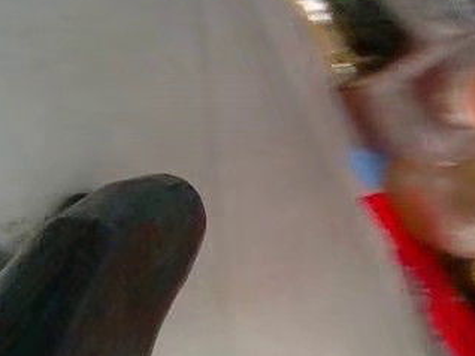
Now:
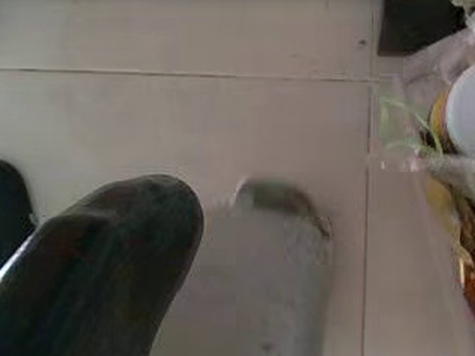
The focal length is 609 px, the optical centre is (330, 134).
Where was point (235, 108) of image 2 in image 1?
out of view
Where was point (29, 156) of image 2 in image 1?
out of view
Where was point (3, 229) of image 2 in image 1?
out of view
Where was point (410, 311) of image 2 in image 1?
[254, 157]
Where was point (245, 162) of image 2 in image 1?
[68, 26]
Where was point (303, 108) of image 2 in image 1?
out of view
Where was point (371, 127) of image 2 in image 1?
out of view
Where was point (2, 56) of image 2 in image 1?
out of view
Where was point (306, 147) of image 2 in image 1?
[132, 7]
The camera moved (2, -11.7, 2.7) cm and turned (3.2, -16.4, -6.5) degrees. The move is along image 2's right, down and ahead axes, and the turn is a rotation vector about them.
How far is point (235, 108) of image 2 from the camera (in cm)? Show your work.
In image 1: out of view, so can't triangulate
Depth ≈ 62.4 cm
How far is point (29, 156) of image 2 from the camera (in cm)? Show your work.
In image 1: out of view, so can't triangulate
Depth ≈ 62.9 cm
